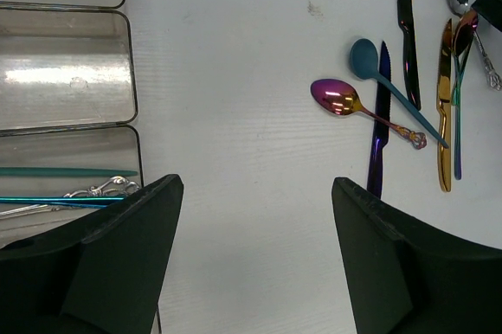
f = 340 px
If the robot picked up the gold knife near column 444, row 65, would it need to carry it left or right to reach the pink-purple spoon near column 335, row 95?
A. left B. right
A.

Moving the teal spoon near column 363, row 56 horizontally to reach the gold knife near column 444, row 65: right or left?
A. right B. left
A.

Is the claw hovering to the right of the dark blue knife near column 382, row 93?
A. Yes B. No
B.

